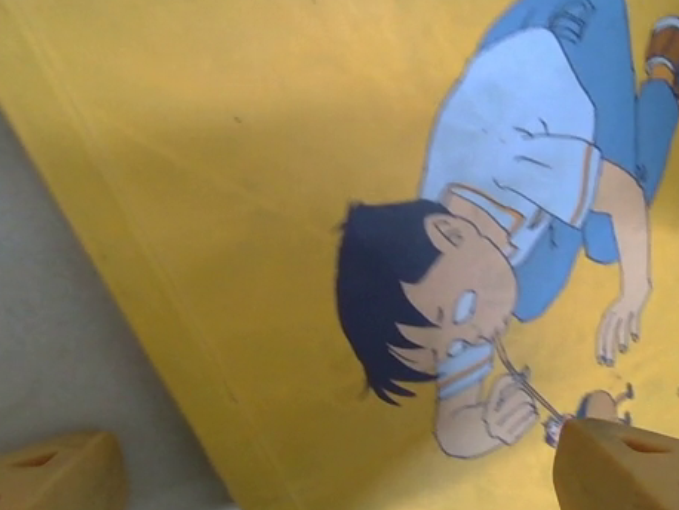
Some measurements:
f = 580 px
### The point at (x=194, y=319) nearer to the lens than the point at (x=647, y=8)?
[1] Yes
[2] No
1

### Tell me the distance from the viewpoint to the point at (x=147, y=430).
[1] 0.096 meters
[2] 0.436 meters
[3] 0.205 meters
1

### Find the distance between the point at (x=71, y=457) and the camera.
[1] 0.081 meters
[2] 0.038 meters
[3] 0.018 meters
1

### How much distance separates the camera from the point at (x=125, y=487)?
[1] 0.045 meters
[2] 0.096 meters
2

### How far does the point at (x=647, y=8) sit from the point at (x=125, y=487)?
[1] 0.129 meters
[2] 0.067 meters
1

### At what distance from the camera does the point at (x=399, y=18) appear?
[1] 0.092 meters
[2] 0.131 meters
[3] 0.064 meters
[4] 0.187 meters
1

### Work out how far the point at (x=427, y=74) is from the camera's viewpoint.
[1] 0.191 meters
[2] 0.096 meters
2

